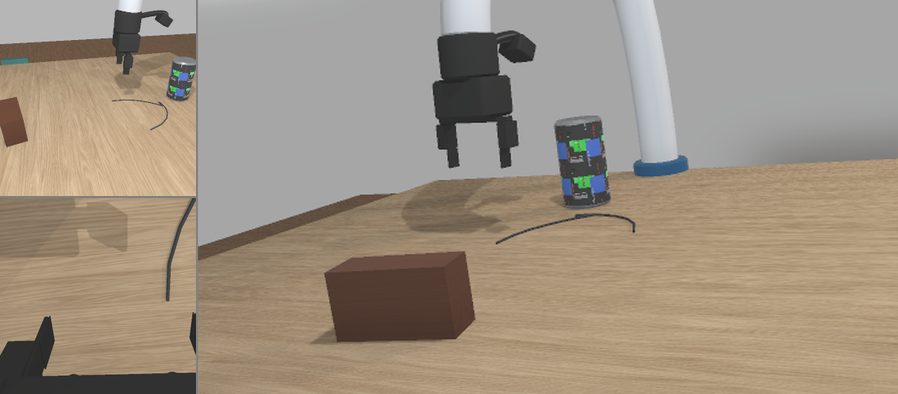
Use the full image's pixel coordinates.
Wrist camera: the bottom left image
From the camera's viewpoint, is point (111, 362) closer in than point (66, 217)? True or false?

False

From the camera, how far is point (48, 367) (millimeters)?

307mm

What's the range from the camera to point (36, 302) (millimeters)?

262mm

Could you estimate how much farther point (171, 335) is from the camera than point (74, 254) (millimeters)?

36mm

